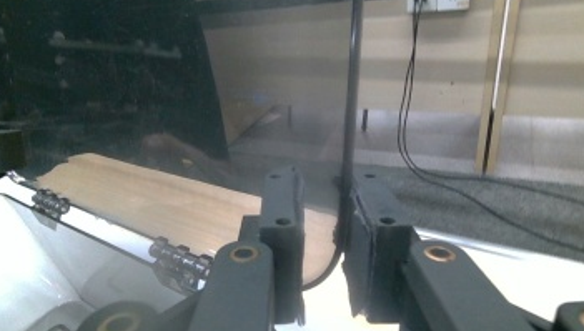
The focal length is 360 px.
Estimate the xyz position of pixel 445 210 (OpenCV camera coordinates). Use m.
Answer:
(0.517, 0.152, 1.221)

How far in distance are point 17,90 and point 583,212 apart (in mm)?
1398

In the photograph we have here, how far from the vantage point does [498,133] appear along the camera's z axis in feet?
4.004

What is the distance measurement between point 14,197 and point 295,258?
0.207 meters

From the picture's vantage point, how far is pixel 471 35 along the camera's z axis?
1.077 m

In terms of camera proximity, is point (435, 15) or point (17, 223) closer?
point (17, 223)

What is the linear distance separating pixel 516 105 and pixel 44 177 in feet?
4.197

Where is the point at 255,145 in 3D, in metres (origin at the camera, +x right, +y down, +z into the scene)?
(-0.013, -0.007, 0.127)

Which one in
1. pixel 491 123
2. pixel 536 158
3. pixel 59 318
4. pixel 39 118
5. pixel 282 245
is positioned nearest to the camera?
pixel 282 245

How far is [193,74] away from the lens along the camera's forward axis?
0.474ft

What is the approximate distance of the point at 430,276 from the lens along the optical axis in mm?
65

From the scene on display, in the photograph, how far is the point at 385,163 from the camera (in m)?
1.506

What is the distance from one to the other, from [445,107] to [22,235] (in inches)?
49.18

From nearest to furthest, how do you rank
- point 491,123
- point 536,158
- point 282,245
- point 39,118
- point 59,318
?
point 282,245 < point 39,118 < point 59,318 < point 491,123 < point 536,158

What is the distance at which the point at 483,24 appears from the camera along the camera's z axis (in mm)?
1049

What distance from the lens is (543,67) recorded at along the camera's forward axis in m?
1.048

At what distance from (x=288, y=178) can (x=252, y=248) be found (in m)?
0.028

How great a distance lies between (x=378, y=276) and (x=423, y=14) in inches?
46.55

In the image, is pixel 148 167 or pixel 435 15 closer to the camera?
pixel 148 167

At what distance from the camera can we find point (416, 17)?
3.599 feet

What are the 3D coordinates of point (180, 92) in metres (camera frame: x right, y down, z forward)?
(-0.048, -0.032, 0.156)

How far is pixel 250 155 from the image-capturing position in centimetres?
13.2

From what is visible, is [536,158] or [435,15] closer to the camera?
[435,15]
